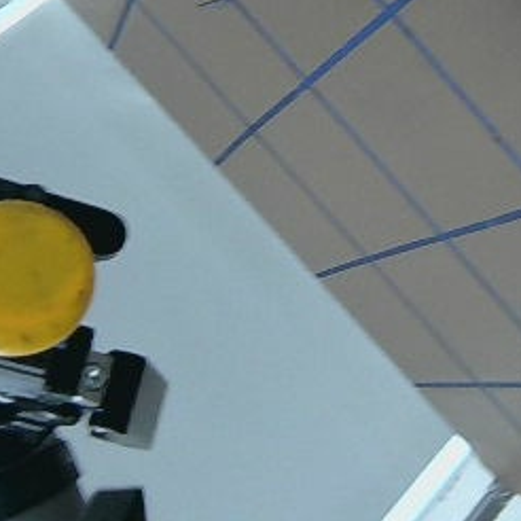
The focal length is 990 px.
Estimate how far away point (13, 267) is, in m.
0.238
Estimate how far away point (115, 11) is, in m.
1.410
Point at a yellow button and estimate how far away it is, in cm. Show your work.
Location: (13, 265)
Edge pixels: (10, 202), (10, 354)
Span in pixels = 354 − 202 = 152 px
True span ≈ 3.7 cm
Distance = focal length × true span ÷ span in pixels = 990 × 3.7 ÷ 152 = 24.1 cm
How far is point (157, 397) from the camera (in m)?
0.356
